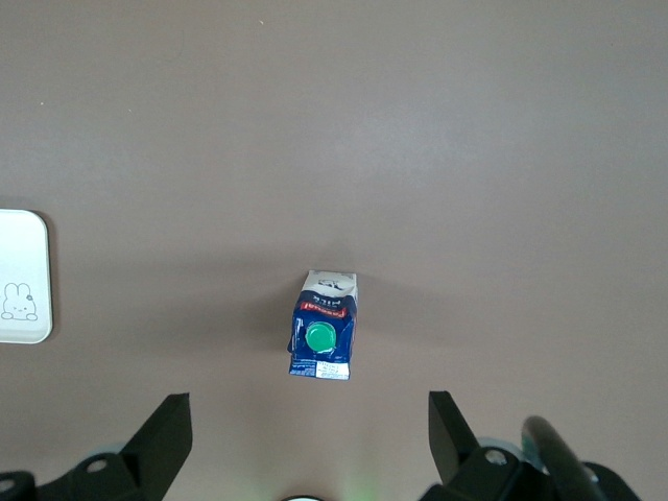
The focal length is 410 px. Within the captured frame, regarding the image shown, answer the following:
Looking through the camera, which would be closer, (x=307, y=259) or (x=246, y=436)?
(x=307, y=259)

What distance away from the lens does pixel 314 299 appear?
0.502 meters

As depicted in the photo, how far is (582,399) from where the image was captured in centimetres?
66.0

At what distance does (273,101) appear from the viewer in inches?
23.76

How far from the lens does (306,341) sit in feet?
1.469

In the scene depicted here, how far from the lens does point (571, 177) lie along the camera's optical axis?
60.7 centimetres

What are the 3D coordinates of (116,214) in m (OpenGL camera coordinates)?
(-0.350, 0.060, -0.638)

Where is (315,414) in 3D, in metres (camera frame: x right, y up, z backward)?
(-0.035, -0.275, -0.679)

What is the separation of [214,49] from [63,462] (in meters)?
0.748

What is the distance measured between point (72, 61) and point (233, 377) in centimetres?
55.1

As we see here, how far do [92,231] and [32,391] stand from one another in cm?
30.8

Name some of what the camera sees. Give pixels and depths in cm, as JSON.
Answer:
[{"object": "milk", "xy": [325, 335], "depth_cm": 44.4}]

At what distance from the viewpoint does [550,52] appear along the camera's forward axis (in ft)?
1.903

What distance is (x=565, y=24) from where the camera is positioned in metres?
0.574

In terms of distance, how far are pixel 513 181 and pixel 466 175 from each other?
0.072 meters

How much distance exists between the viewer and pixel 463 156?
0.607m

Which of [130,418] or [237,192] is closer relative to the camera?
[237,192]
